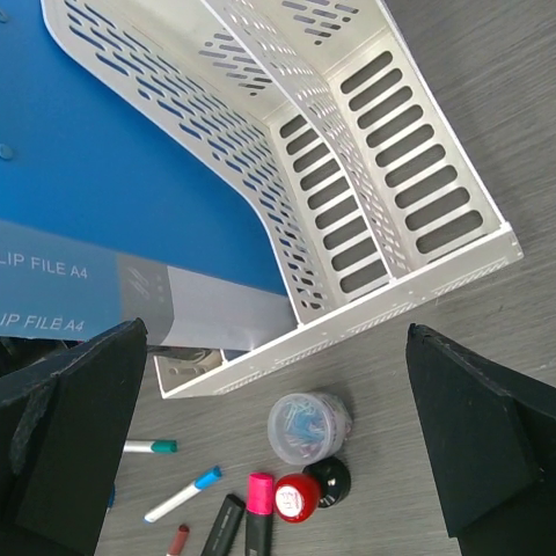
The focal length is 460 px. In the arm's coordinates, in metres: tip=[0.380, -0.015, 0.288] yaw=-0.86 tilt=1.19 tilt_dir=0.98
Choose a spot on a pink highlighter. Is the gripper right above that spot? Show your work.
Pink highlighter: pixel (260, 516)
Spot straight below the gripper: (458, 364)
Gap right in the picture ≈ -0.189 m
Gap up in the picture ≈ -0.140 m
Picture right, in the arm's axes = (cos(yaw), sin(yaw)) = (cos(-0.86), sin(-0.86)) = (0.652, -0.758)
Picture up, in the arm's axes = (-sin(yaw), cos(yaw)) = (0.758, 0.652)
Move = gap right × picture right + gap up × picture up = -0.189 × (0.652, -0.758) + (-0.140) × (0.758, 0.652) = (-0.229, 0.052) m
New position = tip + move = (0.380, -0.015) + (-0.229, 0.052) = (0.151, 0.037) m
Length of the move = √((-0.229)² + 0.052²) = 0.235 m
Lined up (within 0.02 m)? 0.235 ≥ 0.02, so no
